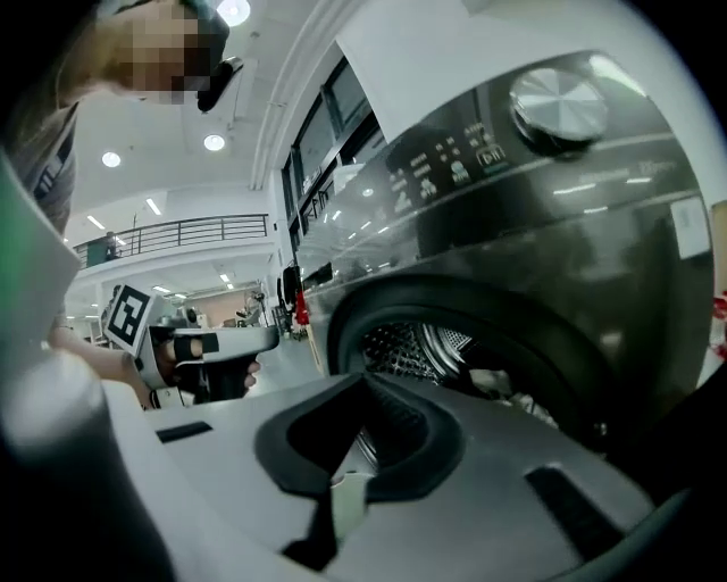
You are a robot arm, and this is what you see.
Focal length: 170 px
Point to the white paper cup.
I don't see the white paper cup anywhere in the frame.
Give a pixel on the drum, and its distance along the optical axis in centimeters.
(426, 341), 66.4 cm
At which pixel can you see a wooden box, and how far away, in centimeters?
This photo doesn't show any wooden box.
